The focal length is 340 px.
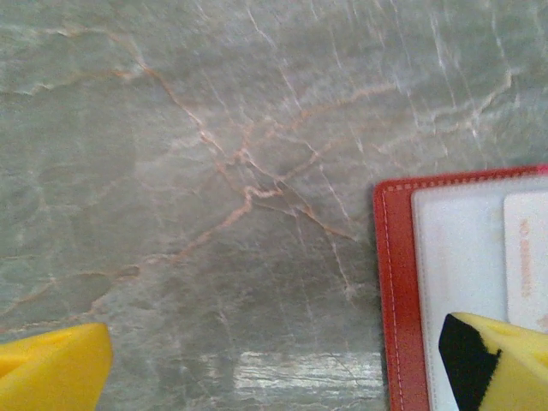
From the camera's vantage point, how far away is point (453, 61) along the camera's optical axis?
12.5cm

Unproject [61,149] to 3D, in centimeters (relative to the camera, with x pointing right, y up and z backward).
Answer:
(-8.5, 2.3, -13.6)

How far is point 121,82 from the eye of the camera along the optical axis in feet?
0.436

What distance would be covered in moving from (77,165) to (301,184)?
9.1 centimetres

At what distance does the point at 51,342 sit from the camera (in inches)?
3.08

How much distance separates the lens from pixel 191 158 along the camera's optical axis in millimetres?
132

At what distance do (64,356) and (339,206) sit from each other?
9.7cm

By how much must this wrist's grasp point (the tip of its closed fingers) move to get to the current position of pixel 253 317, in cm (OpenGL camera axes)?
(-0.8, -0.9, -4.0)

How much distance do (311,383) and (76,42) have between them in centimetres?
16.5

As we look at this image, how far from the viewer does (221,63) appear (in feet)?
0.427

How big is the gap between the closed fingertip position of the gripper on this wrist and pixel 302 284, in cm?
4.0

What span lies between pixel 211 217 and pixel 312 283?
4.7 cm

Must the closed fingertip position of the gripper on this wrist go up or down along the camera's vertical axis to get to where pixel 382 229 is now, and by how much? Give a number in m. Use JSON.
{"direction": "up", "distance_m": 0.026}

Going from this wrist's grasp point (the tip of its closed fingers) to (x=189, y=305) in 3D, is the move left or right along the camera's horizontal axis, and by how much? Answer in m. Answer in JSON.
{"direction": "left", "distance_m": 0.033}

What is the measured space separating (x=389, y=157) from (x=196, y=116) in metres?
0.076

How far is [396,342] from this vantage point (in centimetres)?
12.8

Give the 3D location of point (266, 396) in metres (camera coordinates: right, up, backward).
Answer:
(-0.001, -0.077, -0.134)

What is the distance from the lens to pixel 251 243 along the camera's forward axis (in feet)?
0.434

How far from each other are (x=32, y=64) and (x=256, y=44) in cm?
9.1

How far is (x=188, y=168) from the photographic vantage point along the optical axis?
5.22 inches

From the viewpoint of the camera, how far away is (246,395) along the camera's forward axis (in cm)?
13.5

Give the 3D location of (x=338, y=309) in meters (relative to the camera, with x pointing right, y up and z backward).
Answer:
(0.027, -0.040, -0.131)
